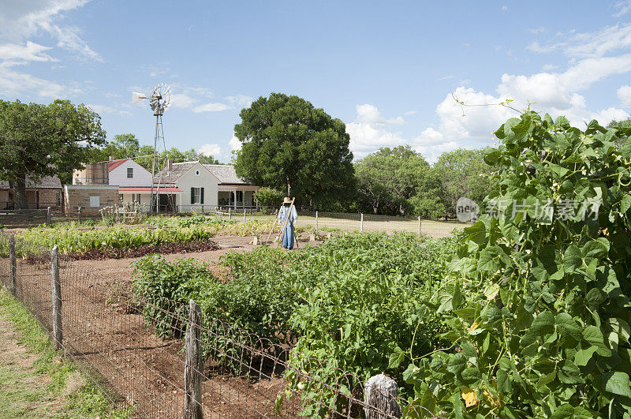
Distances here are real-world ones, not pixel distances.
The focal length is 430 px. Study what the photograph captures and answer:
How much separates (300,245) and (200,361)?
1253 centimetres

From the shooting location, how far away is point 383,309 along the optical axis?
3.56 metres

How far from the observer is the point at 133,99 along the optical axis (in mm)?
34656

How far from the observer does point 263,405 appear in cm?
406

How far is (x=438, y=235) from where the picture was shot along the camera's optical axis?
20031 mm

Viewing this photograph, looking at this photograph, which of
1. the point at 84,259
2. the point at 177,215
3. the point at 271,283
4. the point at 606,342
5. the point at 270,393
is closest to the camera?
the point at 606,342

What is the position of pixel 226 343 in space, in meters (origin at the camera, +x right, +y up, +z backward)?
(-0.89, -1.35, -4.32)

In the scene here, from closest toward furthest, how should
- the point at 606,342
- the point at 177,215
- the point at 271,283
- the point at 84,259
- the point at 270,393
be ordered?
the point at 606,342 < the point at 270,393 < the point at 271,283 < the point at 84,259 < the point at 177,215

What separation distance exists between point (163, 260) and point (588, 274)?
5.82 m

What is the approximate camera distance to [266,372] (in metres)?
4.98

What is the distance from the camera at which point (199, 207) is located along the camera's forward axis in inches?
1624

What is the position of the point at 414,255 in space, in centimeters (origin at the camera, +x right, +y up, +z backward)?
(147, -68, -638)

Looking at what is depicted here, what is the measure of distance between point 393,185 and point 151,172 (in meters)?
26.8

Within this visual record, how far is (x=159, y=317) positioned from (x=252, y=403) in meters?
2.22

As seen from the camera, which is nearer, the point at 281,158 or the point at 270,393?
the point at 270,393

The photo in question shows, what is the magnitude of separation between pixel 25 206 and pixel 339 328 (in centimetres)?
3716

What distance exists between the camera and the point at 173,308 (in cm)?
582

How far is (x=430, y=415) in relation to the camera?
198 cm

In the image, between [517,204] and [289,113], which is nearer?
[517,204]

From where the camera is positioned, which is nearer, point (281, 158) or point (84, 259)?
point (84, 259)

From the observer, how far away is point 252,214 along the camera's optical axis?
3900 cm

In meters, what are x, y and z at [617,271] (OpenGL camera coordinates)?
(1.16, -0.24, -1.65)

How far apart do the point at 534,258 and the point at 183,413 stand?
3.25 metres
